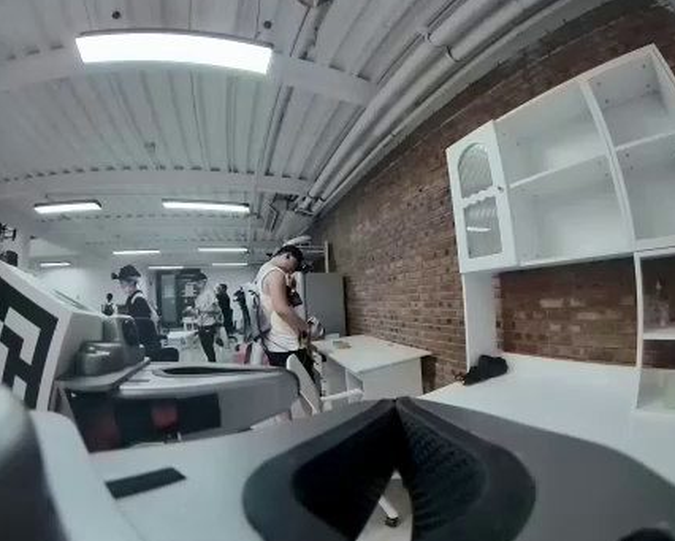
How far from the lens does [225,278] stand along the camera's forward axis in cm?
453.7

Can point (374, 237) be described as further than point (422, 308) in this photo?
Yes

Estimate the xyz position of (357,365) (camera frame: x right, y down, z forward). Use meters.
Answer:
(0.115, 0.629, 1.520)

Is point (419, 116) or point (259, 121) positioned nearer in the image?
point (419, 116)

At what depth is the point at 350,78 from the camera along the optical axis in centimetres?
167.1

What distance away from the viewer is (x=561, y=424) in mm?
431

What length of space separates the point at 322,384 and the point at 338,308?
38.23 inches

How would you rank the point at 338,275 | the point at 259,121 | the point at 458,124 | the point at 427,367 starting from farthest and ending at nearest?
the point at 338,275 → the point at 259,121 → the point at 427,367 → the point at 458,124

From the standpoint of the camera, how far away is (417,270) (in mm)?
1780

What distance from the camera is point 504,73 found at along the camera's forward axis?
0.989 m

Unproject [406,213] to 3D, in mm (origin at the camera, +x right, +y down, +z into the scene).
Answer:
(561, -483, 1915)

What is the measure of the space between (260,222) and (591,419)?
4776mm

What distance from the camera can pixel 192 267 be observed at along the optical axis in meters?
4.369

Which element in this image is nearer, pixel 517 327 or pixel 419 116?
pixel 517 327

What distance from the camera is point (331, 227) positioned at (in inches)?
139.19

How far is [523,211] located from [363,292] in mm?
1955

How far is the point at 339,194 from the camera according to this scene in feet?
10.518

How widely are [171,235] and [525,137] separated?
5157 mm

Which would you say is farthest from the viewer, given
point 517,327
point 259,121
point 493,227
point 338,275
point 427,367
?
point 338,275

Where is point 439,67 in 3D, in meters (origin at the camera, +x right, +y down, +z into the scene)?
(0.546, -1.252, 1.127)

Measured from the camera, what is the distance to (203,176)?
306.4 cm

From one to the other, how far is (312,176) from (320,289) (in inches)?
65.22

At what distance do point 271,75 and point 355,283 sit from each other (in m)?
2.142
